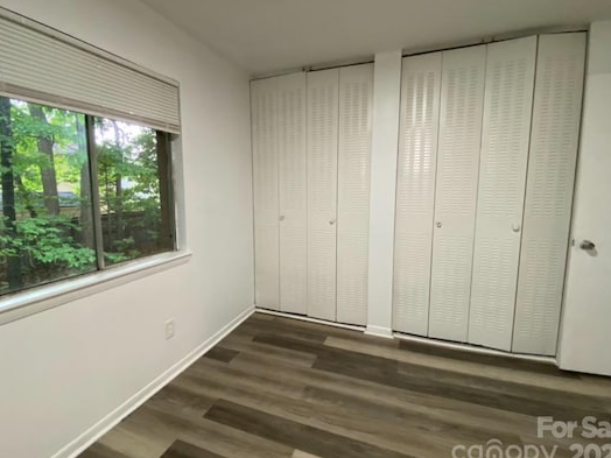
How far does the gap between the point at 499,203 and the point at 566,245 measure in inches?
20.0

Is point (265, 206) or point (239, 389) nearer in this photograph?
point (239, 389)

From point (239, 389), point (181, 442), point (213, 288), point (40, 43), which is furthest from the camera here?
point (213, 288)

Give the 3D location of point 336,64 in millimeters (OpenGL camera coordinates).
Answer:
(259, 1461, -2504)

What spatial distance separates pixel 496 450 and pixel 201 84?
114 inches

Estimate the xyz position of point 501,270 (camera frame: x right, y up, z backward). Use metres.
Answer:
(1.49, -0.31, -2.37)

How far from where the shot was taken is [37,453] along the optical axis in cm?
131

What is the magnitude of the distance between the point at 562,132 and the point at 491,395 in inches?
72.4

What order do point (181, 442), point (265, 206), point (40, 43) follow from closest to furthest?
point (40, 43) → point (181, 442) → point (265, 206)

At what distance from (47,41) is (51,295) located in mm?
1166

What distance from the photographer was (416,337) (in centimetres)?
268

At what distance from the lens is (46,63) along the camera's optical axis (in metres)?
1.18

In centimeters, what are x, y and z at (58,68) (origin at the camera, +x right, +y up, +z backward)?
(-116, 76, -123)

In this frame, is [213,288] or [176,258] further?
[213,288]

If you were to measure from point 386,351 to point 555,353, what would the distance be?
1212mm

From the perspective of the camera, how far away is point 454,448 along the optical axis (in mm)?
1623

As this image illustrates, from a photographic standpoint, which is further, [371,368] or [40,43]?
[371,368]

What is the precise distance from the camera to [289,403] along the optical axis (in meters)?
1.87

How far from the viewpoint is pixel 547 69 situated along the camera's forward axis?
2.07 meters

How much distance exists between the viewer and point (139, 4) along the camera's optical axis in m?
1.55

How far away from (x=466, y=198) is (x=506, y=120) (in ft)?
2.01

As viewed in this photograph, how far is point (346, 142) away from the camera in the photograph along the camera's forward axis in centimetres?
257

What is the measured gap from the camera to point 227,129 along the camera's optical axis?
2480 mm
